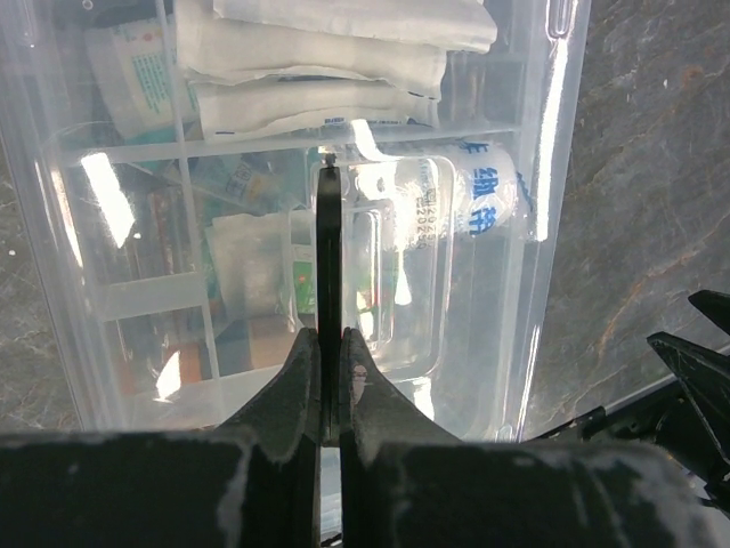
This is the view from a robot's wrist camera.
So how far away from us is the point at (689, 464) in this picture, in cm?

~45 cm.

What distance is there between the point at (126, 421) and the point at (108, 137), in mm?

~167 mm.

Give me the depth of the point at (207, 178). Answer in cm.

~26 cm.

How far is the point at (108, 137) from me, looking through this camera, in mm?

~236 mm.

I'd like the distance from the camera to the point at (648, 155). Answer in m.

~0.37 m.

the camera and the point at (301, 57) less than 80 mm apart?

No.

